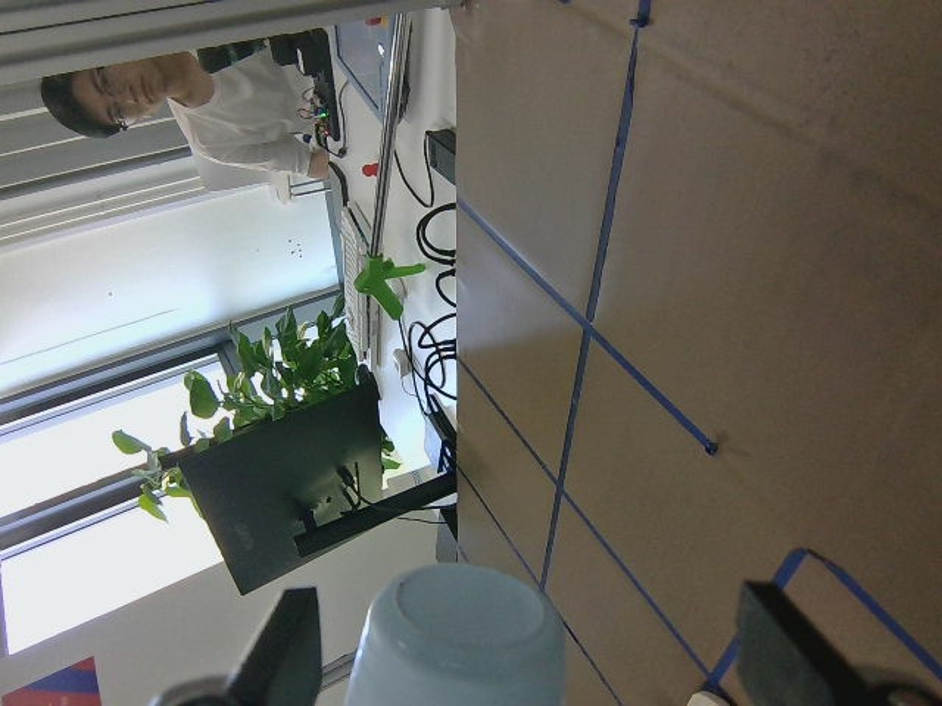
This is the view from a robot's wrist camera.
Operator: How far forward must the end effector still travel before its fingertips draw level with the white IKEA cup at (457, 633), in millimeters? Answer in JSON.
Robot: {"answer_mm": 11}
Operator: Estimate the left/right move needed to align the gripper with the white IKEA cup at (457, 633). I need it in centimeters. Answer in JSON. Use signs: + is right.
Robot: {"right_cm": -1.6}
